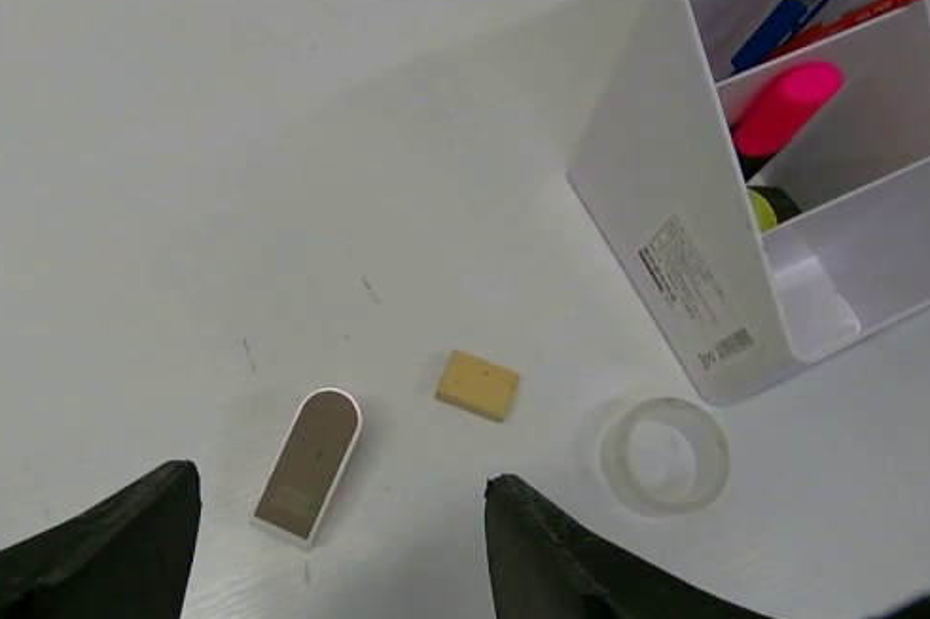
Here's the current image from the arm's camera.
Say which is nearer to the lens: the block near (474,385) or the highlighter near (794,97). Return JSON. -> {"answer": "highlighter"}
